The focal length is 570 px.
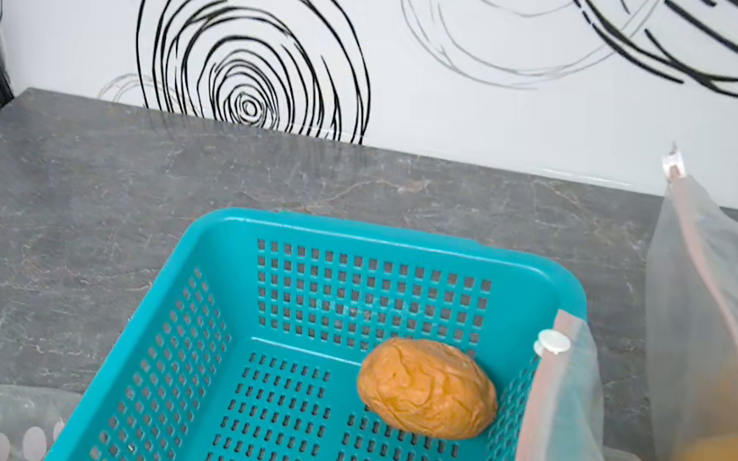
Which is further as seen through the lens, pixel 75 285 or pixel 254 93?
pixel 254 93

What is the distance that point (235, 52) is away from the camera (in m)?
0.67

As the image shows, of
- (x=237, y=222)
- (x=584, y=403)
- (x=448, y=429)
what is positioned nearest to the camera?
(x=584, y=403)

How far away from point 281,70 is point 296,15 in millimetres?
61

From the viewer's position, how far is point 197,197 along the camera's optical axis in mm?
607

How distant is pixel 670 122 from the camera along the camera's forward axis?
0.58 meters

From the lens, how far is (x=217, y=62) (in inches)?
27.03

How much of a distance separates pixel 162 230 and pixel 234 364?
191 mm

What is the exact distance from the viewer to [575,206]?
604mm

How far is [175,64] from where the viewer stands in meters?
0.71

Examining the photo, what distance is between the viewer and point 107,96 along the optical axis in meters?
0.77

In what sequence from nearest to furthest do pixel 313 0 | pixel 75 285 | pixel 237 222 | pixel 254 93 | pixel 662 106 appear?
pixel 237 222
pixel 75 285
pixel 662 106
pixel 313 0
pixel 254 93

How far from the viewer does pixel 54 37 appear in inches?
29.13

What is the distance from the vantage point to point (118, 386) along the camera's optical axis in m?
0.32

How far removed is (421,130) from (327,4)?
15.6cm

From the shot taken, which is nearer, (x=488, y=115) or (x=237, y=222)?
(x=237, y=222)

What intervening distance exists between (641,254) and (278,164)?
0.35 meters

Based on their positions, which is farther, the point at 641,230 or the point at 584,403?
the point at 641,230

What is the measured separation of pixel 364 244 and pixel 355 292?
0.04 m

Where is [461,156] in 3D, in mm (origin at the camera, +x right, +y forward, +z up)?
(87, 657, 70)

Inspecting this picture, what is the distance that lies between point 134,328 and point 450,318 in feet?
0.72

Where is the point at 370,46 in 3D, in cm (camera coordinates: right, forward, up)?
(-0.7, 62.2, 17.3)

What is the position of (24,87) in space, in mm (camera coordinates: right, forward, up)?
(-529, 803, 212)
